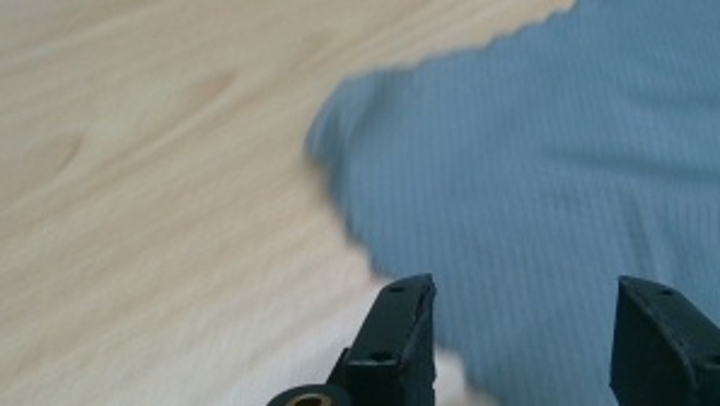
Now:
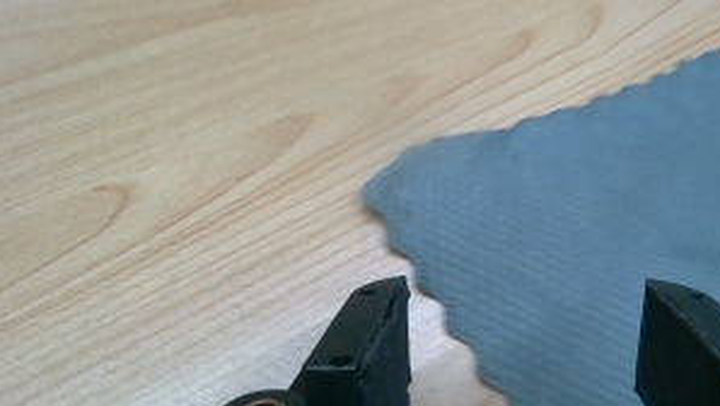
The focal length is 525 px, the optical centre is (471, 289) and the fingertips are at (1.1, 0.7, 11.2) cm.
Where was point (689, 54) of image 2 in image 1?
out of view
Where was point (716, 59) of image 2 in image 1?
out of view
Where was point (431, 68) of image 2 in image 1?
[341, 25]
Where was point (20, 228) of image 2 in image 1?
out of view
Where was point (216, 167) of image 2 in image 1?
[152, 120]
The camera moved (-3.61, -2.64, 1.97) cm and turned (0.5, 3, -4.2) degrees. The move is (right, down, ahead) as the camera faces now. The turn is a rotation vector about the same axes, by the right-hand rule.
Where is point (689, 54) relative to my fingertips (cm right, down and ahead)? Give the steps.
In image 1: out of view, so can't triangulate
Depth ≈ 18.8 cm
Right of the camera = (x - centre x) × depth / focal length = (689 - 471) × 18.8 / 525 = 7.8 cm
Down from the camera = (y - centre y) × depth / focal length = (54 - 289) × 18.8 / 525 = -8.4 cm
From the fingertips = (right, down, depth) - fingertips = (7.8, -8.4, 18.8) - (1.1, 0.7, 11.2) = (6.7, -9.1, 7.6) cm
Between the fingers? no
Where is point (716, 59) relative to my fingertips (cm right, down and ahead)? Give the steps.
In image 1: out of view, so can't triangulate
Depth ≈ 18.7 cm
Right of the camera = (x - centre x) × depth / focal length = (716 - 471) × 18.7 / 525 = 8.7 cm
Down from the camera = (y - centre y) × depth / focal length = (59 - 289) × 18.7 / 525 = -8.2 cm
From the fingertips = (right, down, depth) - fingertips = (8.7, -8.2, 18.7) - (1.1, 0.7, 11.2) = (7.6, -8.9, 7.5) cm
Between the fingers? no
